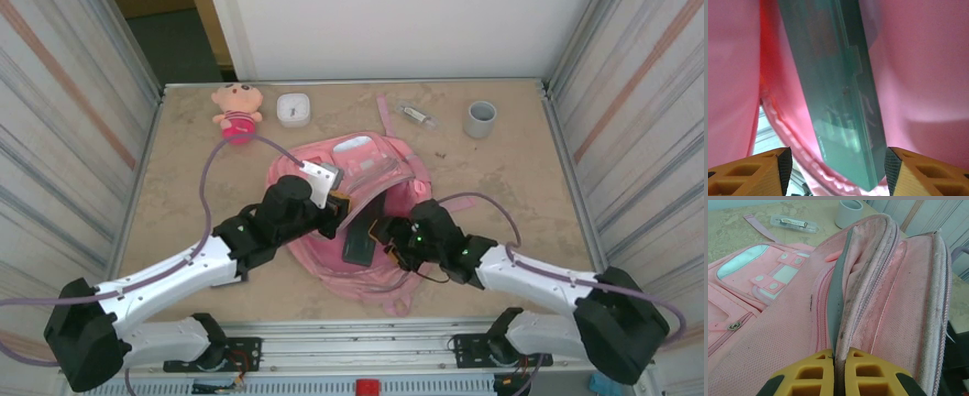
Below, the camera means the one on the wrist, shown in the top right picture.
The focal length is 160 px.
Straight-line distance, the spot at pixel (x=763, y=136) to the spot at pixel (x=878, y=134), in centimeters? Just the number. 65.8
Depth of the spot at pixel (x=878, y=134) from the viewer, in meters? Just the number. 0.121
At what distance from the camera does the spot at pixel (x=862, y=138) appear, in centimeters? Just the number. 11.3
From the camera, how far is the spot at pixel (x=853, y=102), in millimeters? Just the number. 107
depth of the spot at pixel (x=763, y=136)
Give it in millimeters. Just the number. 667
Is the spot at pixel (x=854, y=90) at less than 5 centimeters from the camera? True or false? false
